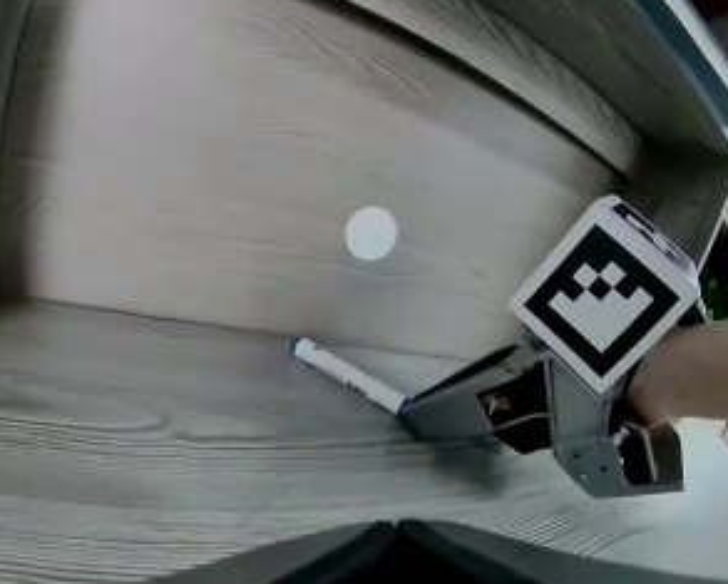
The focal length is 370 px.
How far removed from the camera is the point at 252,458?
188 millimetres

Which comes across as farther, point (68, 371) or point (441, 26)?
point (441, 26)

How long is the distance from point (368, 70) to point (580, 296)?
241 millimetres

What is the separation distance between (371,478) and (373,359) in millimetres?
156

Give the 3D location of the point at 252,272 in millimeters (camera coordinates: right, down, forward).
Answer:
(-94, -17, 312)

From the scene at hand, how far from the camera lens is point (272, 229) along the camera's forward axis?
1.006ft

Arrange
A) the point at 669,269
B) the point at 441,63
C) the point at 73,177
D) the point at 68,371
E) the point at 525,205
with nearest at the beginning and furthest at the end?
1. the point at 669,269
2. the point at 68,371
3. the point at 73,177
4. the point at 441,63
5. the point at 525,205

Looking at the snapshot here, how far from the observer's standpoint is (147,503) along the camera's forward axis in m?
0.140

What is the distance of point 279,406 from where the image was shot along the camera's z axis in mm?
238

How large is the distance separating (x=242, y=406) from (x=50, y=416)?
11.1 centimetres

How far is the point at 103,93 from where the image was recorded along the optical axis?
0.752ft

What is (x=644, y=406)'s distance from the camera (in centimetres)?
16.9

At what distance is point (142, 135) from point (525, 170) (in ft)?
1.127

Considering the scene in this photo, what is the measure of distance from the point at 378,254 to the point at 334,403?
0.146 m

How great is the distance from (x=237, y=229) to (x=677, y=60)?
37.6 centimetres

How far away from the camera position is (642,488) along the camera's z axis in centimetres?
16.4

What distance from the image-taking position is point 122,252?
10.69 inches

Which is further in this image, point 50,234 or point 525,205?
point 525,205

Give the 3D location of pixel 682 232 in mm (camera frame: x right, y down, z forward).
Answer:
(346, -73, 333)

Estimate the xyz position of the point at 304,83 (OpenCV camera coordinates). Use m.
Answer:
(-0.047, -0.162, 0.274)

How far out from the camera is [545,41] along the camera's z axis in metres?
0.286

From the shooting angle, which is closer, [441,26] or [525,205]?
[441,26]

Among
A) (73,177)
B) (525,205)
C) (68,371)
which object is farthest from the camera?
(525,205)
